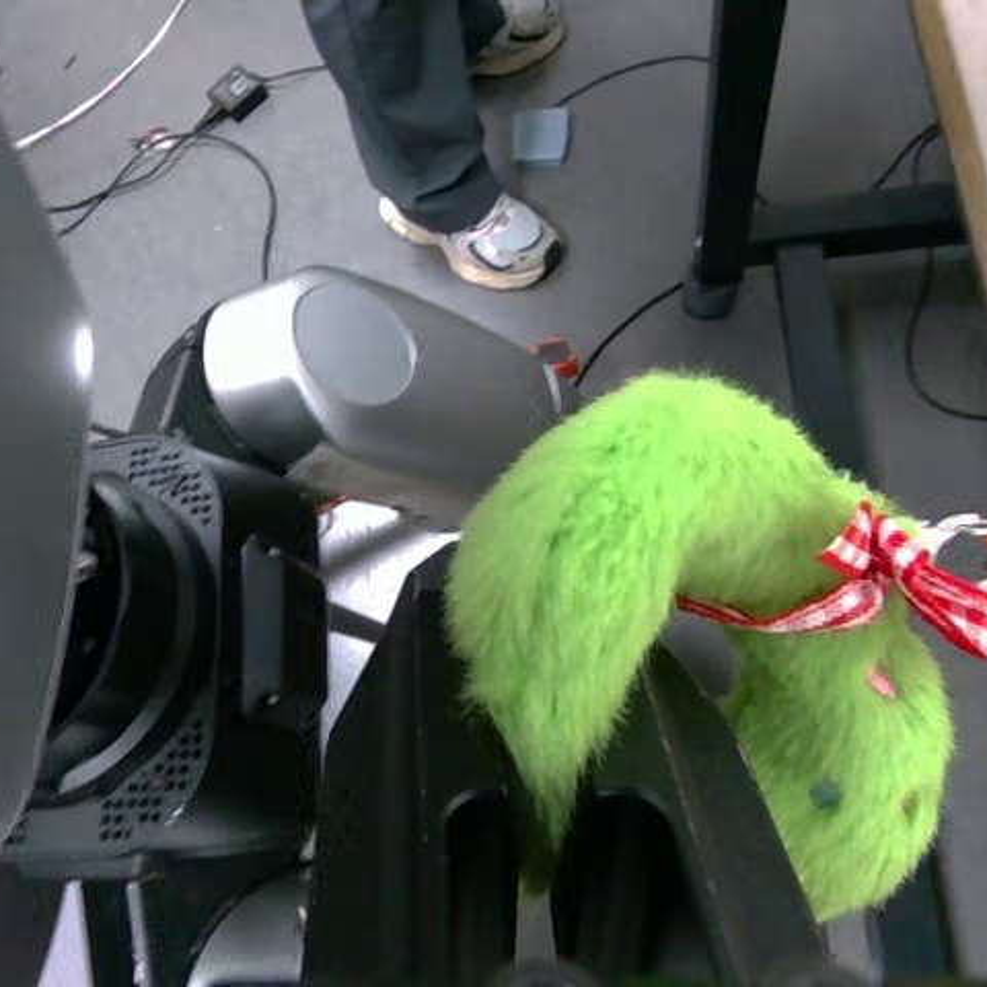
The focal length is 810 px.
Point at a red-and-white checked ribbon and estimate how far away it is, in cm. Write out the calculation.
Pixel: (872, 554)
Endpoints: (842, 629), (856, 512)
Size in pixels = sqrt((856 - 842)^2 + (629 - 512)^2) = 118 px
Real size ≈ 1.2 cm
Depth = focal length * real size / size in pixels = 810 * 1.2 / 118 = 8.2 cm
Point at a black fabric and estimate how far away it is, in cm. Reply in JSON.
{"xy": [397, 56], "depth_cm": 79.7}
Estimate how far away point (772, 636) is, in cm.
8.6
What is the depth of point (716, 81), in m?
0.708
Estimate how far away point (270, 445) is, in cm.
26.6
